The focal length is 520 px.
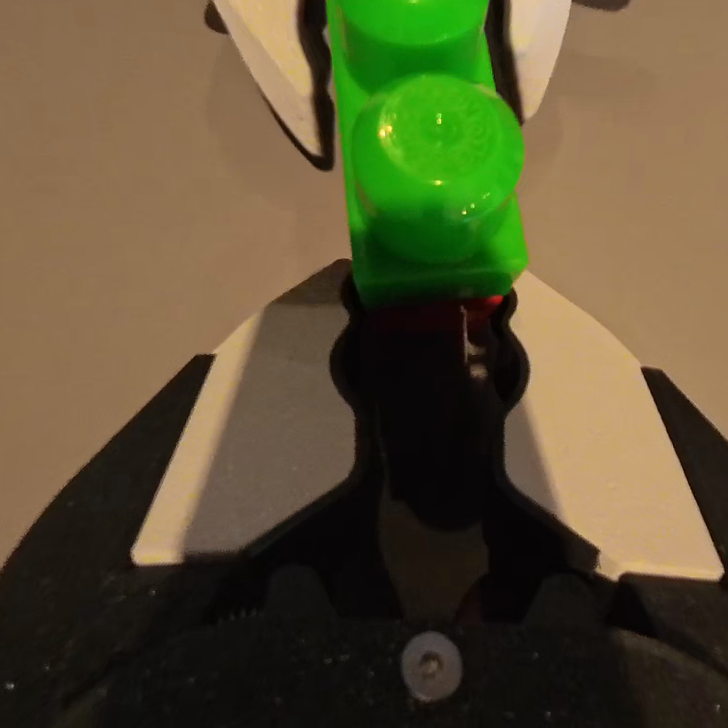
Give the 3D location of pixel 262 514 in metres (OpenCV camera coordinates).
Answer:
(-0.012, 0.019, 0.072)

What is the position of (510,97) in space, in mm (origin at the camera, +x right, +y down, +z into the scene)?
(40, -73, 129)

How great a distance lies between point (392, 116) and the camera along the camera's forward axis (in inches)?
2.83

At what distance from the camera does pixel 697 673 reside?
2.01 inches

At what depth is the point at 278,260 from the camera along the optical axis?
15.7 centimetres

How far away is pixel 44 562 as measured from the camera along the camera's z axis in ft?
0.23

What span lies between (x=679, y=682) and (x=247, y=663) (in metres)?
0.04

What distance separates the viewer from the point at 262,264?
158mm

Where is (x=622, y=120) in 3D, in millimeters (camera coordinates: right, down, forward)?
(81, -77, 147)

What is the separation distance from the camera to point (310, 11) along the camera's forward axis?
123 mm

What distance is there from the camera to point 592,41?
15.1 centimetres

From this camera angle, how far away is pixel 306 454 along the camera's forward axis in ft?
0.26

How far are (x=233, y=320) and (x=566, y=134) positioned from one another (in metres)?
0.12

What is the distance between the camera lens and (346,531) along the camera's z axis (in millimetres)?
78
